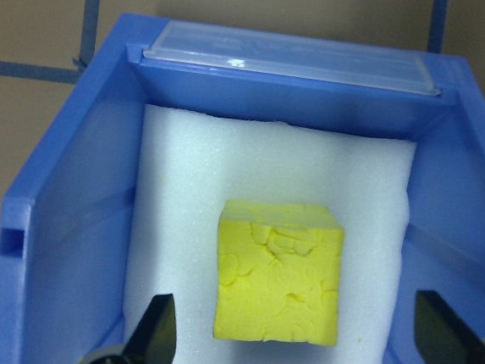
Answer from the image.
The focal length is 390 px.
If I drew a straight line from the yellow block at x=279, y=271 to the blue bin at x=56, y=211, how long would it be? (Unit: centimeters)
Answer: Roughly 10 centimeters.
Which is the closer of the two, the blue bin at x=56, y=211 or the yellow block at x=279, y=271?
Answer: The blue bin, by the look of it.
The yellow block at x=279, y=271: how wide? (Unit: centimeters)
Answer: Somewhere near 6 centimeters.
